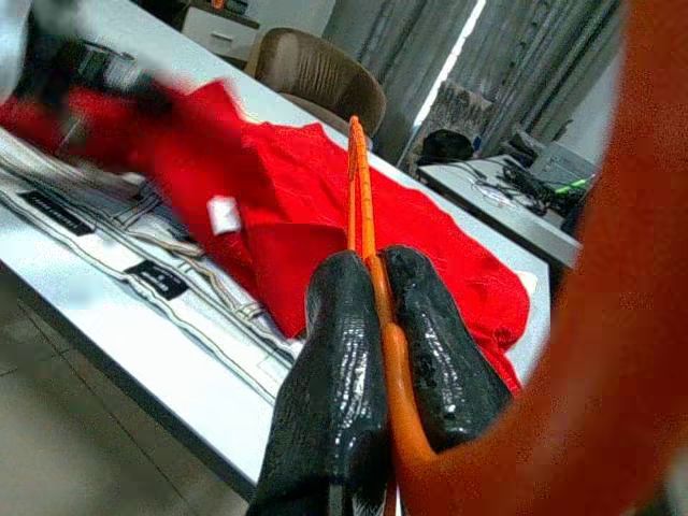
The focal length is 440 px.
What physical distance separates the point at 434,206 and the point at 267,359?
476mm

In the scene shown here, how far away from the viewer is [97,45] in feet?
0.847

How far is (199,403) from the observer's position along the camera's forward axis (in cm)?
24.0

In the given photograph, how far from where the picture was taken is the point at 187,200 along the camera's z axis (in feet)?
1.036

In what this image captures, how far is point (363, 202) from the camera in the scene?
130 mm

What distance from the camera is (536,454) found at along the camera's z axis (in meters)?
0.042

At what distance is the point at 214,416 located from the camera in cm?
23.8

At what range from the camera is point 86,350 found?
24.9 cm

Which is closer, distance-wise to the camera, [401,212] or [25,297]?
[25,297]

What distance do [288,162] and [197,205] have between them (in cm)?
23.8

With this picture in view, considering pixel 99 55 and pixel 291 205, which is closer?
pixel 99 55

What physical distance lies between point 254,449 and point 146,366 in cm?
7.7

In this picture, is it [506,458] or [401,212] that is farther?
[401,212]

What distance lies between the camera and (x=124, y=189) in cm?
34.9

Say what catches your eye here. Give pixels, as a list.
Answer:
- hanger (366, 194)

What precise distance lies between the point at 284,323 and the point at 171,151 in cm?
15.3

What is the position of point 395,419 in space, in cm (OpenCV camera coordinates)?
(0.7, 2.2, 5.7)

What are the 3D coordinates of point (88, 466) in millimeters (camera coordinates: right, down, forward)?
(-464, 389, 788)
